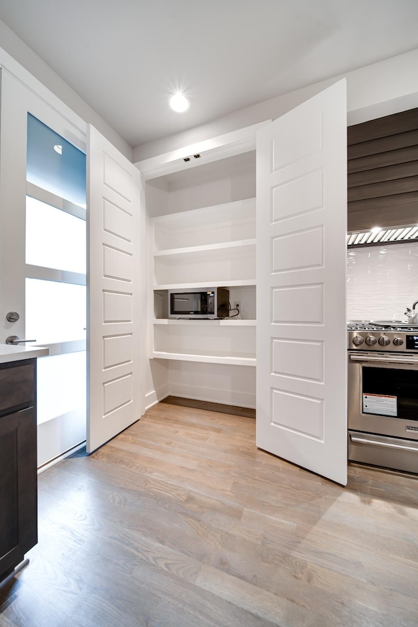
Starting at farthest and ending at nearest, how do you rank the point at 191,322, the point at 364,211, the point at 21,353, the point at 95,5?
1. the point at 191,322
2. the point at 364,211
3. the point at 95,5
4. the point at 21,353

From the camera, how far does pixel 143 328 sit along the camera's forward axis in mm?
2418

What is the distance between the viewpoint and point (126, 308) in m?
2.12

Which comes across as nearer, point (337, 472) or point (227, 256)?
point (337, 472)

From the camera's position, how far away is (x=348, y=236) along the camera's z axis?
2.01 meters

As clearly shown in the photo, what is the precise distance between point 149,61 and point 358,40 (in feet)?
4.54

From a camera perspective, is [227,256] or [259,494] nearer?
[259,494]

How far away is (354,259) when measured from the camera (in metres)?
2.20

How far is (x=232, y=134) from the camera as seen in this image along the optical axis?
2.00 meters

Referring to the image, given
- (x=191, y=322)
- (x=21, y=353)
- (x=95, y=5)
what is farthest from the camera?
(x=191, y=322)

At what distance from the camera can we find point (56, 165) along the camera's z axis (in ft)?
5.69

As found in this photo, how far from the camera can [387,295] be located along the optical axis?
2.09m

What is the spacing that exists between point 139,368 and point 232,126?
2368mm

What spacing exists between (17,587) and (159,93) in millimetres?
3022

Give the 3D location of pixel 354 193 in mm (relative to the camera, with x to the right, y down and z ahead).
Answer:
(1137, -938, 1834)

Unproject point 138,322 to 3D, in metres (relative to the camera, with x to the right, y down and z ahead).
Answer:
(-0.69, 0.09, 2.28)

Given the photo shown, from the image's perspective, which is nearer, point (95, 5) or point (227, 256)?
point (95, 5)

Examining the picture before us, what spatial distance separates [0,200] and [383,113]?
2.61 meters

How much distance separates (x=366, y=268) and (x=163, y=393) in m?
2.58

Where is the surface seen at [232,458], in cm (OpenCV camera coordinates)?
(18, 106, 172)

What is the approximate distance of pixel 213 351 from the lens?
8.84ft

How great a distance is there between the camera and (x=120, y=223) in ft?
6.72

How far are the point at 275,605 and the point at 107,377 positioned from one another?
159cm
